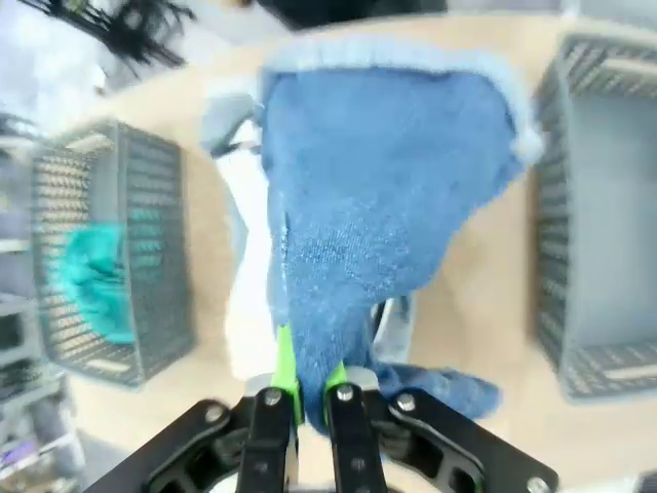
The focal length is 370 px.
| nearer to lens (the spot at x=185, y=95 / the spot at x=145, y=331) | the spot at x=145, y=331 |
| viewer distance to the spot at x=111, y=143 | 42 centimetres |
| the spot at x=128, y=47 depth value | 126 centimetres |
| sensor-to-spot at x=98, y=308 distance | 39 centimetres |
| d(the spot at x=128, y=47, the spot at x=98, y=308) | 142 centimetres |
